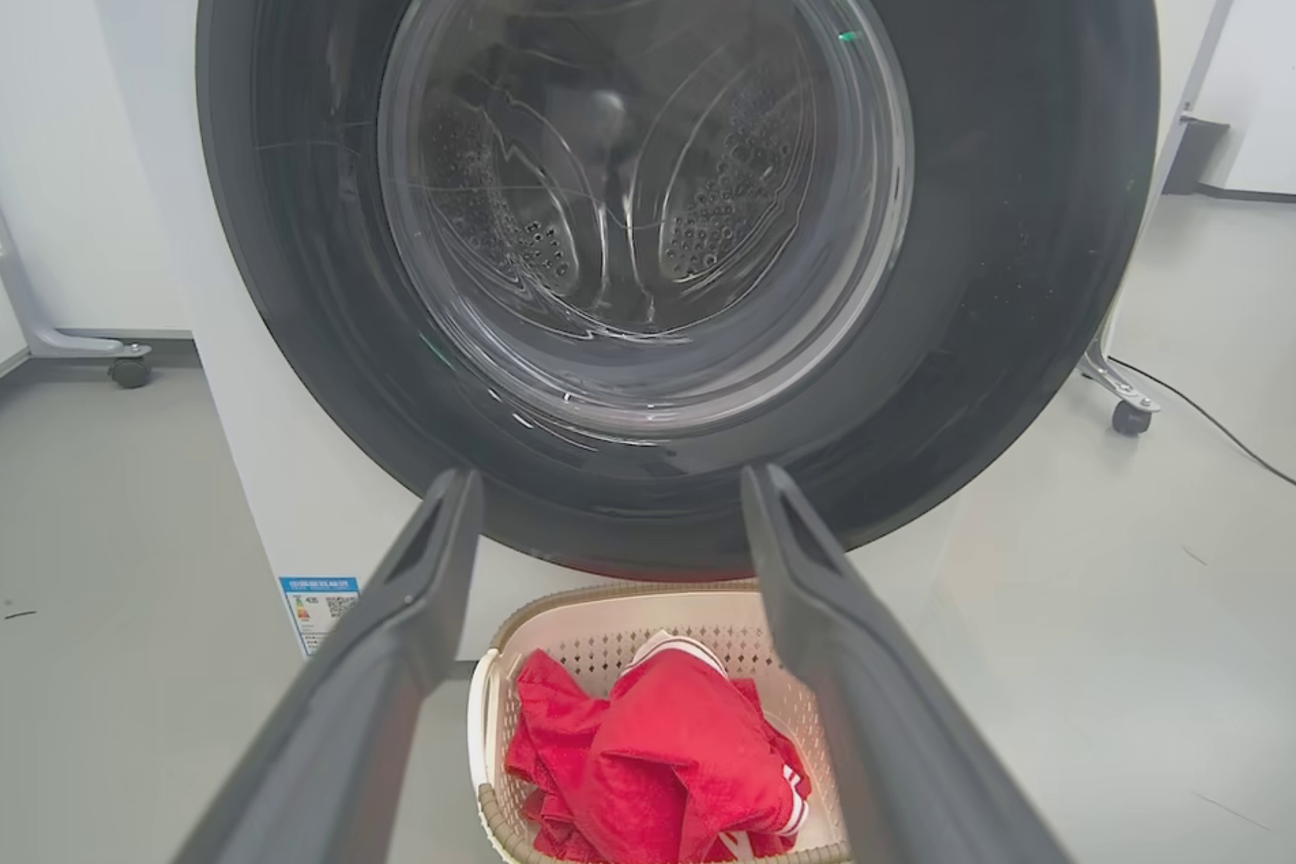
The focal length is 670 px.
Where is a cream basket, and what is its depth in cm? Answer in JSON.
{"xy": [585, 624], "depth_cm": 53.2}
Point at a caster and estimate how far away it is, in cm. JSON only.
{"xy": [1130, 420], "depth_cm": 103.7}
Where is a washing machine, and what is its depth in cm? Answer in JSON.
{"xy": [646, 172], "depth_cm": 43.6}
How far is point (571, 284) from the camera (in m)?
0.47
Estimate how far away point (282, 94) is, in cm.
34.6
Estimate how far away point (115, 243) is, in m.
1.02
